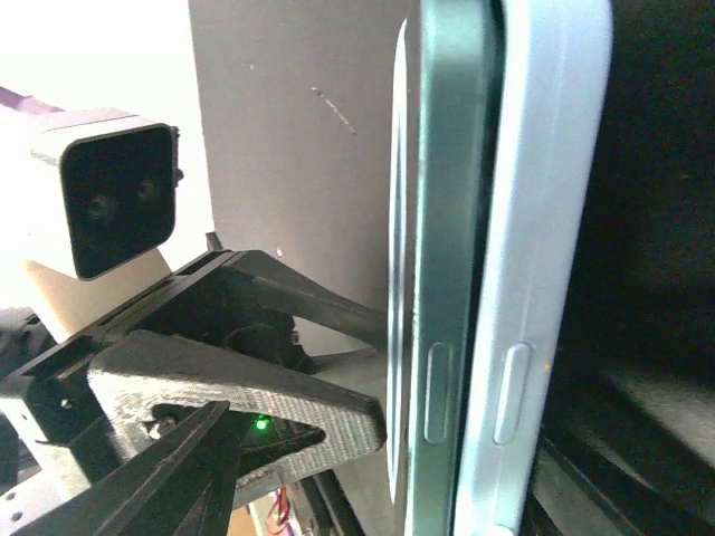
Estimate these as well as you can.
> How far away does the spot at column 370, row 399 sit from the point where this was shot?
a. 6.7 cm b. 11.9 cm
b
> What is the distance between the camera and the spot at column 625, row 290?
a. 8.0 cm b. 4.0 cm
a
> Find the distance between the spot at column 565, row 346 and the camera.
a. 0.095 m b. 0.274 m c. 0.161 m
a
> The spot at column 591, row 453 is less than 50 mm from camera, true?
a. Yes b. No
b
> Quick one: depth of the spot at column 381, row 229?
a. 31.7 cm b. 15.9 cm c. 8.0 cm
b
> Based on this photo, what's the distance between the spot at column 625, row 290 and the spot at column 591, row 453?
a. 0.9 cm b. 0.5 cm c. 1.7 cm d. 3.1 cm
d
